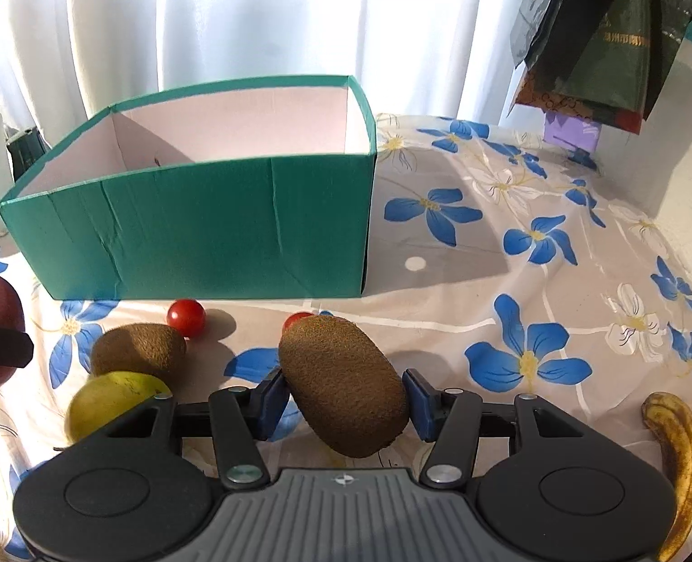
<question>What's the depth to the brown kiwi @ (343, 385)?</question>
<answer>11.1 cm.</answer>
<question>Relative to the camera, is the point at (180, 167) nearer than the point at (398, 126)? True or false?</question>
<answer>True.</answer>
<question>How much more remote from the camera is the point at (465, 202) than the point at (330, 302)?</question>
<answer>10.0 cm.</answer>
